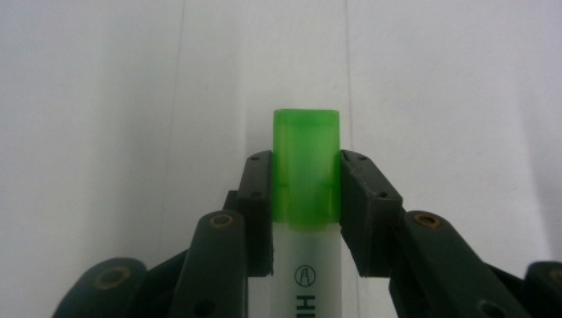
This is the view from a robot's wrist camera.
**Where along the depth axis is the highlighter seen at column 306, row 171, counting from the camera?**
9.2 cm

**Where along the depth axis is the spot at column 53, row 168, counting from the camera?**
13.4 cm

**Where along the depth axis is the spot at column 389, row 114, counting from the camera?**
15.2 cm

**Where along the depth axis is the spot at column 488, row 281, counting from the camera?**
5.2 cm

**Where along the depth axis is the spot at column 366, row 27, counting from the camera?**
16.6 cm

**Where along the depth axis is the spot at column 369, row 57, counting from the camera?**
16.1 cm

